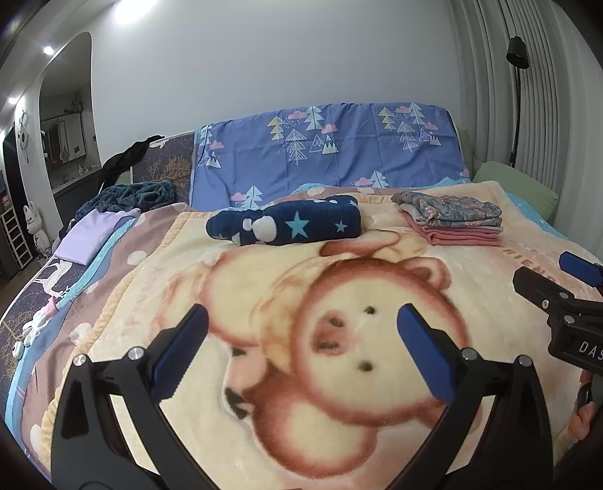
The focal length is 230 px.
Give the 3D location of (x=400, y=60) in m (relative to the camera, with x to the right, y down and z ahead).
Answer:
(0.617, -1.117, 1.025)

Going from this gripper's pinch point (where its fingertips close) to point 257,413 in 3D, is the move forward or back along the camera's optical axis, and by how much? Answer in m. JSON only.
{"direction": "forward", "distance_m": 0.068}

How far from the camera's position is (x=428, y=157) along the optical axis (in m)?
1.047

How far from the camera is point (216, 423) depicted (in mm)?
186

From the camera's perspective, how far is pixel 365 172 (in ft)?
3.547

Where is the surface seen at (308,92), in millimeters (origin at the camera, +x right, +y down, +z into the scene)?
(41, -831, 1124)

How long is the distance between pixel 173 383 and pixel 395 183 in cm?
115.6

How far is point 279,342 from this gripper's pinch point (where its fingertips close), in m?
0.186

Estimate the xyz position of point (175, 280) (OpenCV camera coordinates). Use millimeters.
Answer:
(-251, 82, 409)

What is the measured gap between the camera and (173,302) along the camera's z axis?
0.359m

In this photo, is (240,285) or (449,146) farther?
(449,146)

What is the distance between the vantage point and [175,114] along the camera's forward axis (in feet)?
3.736

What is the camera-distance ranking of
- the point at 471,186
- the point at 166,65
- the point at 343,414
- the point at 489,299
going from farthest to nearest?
the point at 166,65 > the point at 471,186 > the point at 489,299 > the point at 343,414

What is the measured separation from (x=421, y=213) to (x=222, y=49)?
141.8 cm

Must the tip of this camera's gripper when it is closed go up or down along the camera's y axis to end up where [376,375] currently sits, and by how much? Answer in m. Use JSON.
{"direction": "down", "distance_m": 0.124}

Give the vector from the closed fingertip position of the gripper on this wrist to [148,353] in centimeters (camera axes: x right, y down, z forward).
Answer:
(-5.8, 0.9, -6.4)

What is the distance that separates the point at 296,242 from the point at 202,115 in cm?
113.8

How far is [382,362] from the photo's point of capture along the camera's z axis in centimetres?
24.0

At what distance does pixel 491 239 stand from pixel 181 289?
0.658 m

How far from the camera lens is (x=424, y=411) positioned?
17.1 cm

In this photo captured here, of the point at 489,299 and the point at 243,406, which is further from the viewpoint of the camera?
the point at 489,299

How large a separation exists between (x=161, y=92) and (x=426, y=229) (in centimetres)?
161.9

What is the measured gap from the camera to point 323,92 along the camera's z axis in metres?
1.126

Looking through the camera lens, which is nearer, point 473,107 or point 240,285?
point 240,285

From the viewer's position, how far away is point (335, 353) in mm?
262

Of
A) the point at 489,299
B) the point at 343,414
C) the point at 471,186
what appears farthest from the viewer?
the point at 471,186

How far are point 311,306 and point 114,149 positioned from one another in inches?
71.45
